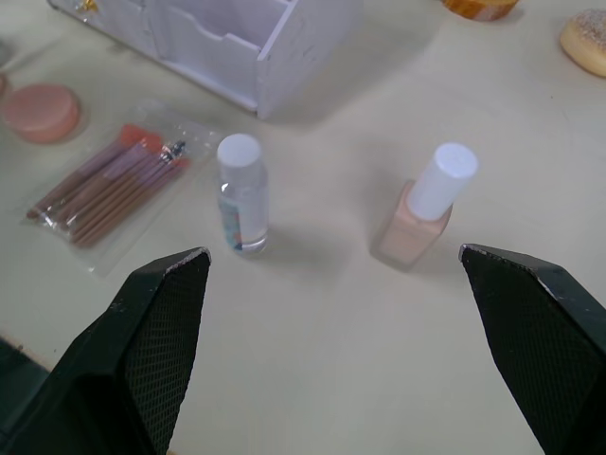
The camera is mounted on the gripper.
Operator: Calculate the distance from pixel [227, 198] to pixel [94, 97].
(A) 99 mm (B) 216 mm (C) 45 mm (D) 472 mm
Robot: (B) 216 mm
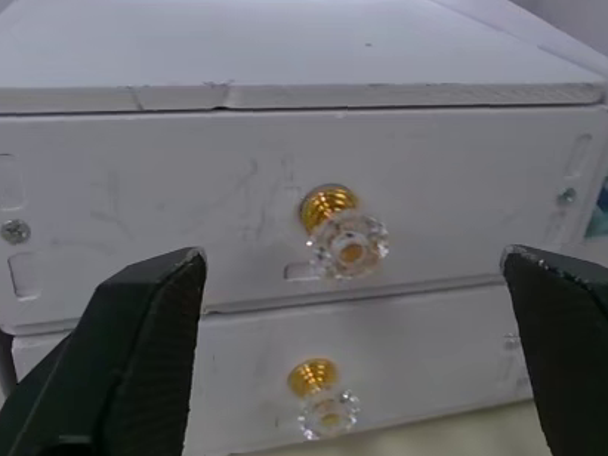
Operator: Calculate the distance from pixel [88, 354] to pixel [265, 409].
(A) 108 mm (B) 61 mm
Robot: (A) 108 mm
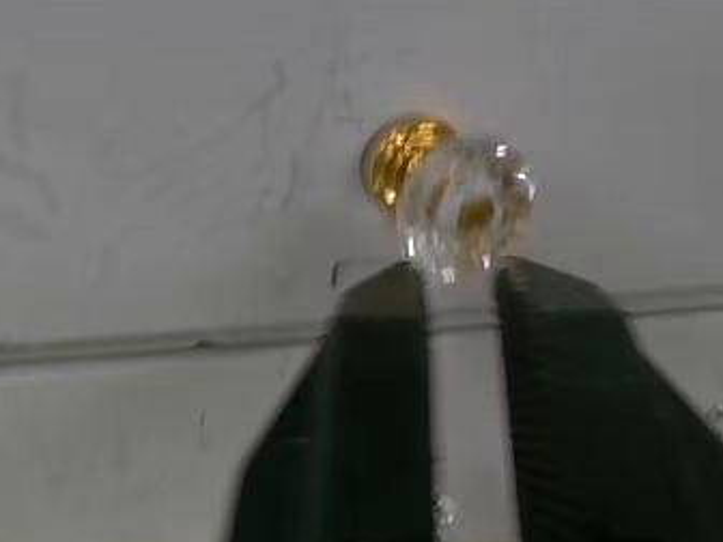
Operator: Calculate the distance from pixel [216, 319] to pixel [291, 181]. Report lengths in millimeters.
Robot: 23 mm
